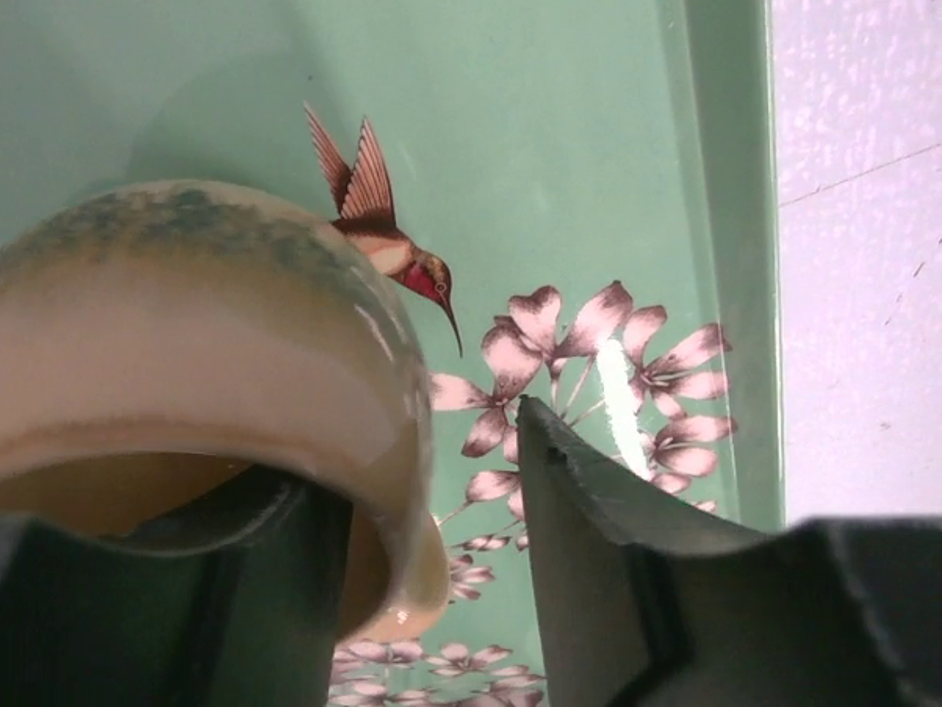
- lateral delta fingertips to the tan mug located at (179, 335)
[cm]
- 3.6 centimetres to the left
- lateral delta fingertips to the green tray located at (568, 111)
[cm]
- 3.1 centimetres to the right
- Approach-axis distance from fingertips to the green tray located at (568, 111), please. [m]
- 0.052 metres
